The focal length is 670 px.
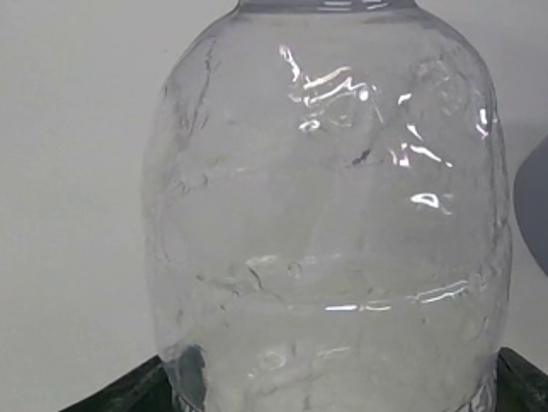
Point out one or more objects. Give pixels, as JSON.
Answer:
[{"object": "clear bottle", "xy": [324, 206]}]

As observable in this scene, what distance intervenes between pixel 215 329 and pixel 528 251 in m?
0.501

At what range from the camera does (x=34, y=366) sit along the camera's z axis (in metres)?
0.387

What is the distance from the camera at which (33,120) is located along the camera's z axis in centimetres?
47.4

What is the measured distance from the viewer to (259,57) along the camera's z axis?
121 millimetres

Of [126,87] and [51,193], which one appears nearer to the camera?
[51,193]

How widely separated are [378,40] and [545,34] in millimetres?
735

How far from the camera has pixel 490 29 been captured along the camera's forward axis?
73.1 cm

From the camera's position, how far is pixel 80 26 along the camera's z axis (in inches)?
20.87

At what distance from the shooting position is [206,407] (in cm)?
13.7

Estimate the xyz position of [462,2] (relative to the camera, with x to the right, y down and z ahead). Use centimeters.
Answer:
(20.8, -22.4, 73.9)

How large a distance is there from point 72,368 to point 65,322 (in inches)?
1.13

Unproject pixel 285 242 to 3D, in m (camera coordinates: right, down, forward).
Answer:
(0.002, 0.007, 0.127)

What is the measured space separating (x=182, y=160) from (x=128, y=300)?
317 millimetres

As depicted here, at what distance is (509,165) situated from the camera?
2.049ft

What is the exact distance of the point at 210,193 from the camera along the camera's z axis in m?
0.126

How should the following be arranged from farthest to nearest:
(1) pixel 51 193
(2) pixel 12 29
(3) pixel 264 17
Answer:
(2) pixel 12 29
(1) pixel 51 193
(3) pixel 264 17

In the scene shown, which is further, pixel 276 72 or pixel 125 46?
pixel 125 46
